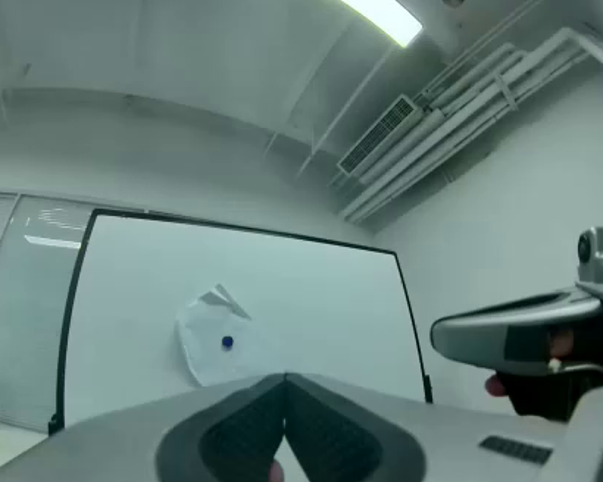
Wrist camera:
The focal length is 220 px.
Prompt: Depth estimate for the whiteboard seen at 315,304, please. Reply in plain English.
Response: The distance between the camera and the whiteboard seen at 315,304 comes out to 0.70m.

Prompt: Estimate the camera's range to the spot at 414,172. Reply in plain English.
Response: The photo places the spot at 414,172 at a depth of 2.05m.

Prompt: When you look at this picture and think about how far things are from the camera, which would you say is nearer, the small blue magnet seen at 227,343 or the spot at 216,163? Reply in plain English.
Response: Of the small blue magnet seen at 227,343 and the spot at 216,163, nearest the camera position is the small blue magnet seen at 227,343.

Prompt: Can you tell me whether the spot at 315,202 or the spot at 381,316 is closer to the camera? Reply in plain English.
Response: Of the spot at 315,202 and the spot at 381,316, nearest the camera position is the spot at 381,316.

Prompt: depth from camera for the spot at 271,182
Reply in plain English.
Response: The spot at 271,182 has a depth from the camera of 2.32m.

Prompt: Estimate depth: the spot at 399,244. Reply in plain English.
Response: The depth of the spot at 399,244 is 2.55m.

